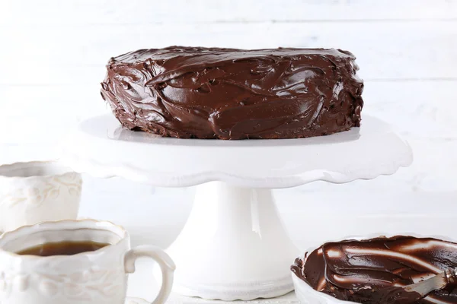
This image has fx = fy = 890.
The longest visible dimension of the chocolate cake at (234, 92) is 22 cm.
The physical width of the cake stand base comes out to 12 cm.
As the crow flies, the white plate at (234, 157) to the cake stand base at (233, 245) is 17 cm.
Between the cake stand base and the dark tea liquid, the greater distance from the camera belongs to the cake stand base.
